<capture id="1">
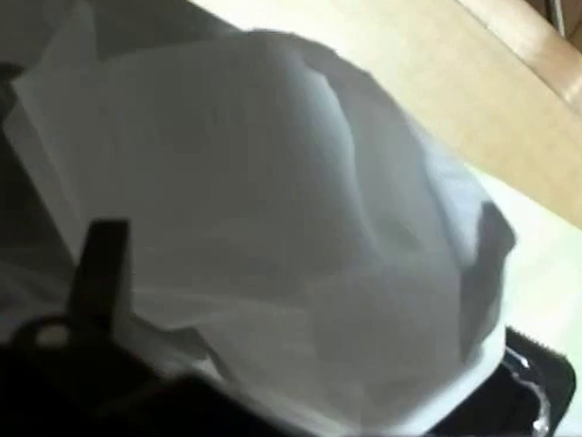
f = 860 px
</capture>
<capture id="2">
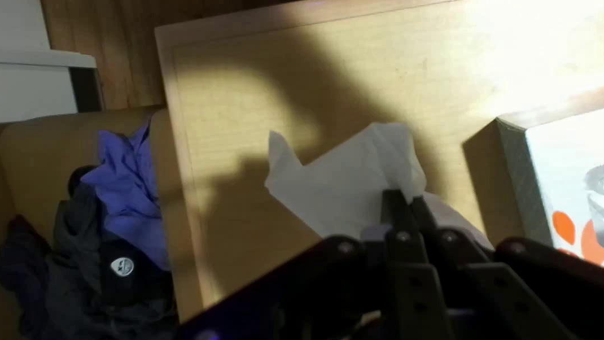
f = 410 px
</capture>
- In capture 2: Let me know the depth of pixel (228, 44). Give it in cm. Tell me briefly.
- Close to 41.7 centimeters.
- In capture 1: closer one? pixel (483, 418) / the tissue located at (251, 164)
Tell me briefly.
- Should be the tissue located at (251, 164).
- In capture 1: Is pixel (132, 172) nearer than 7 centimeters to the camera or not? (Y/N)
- N.
